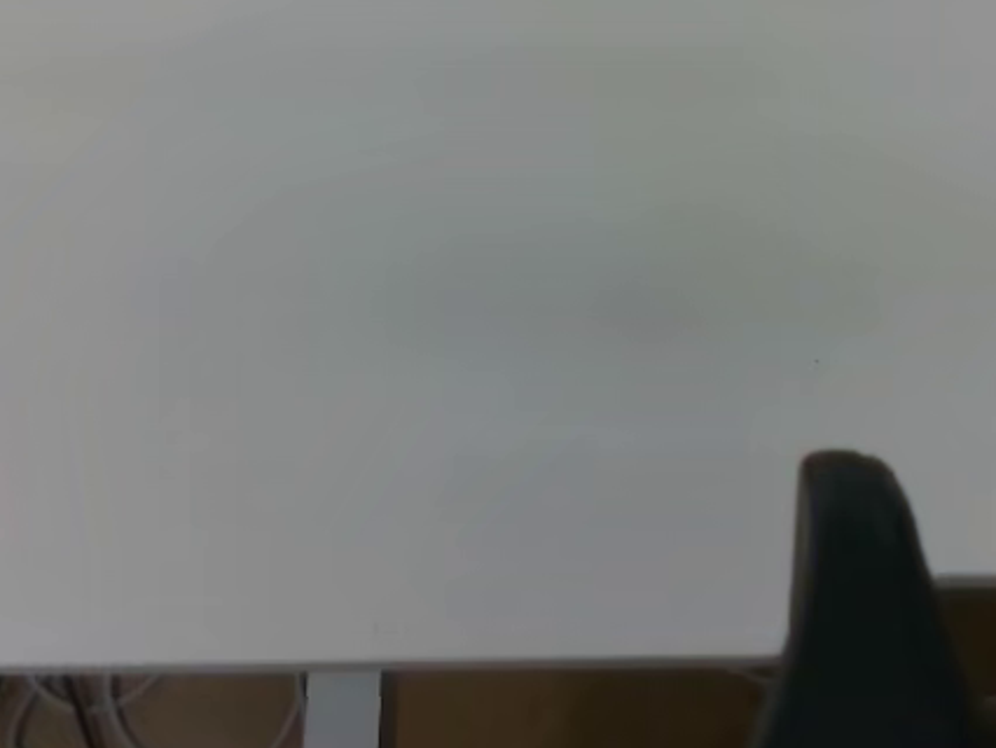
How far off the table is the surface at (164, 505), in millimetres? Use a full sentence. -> Relative to the table, the height of the surface at (164, 505) is 0 mm.
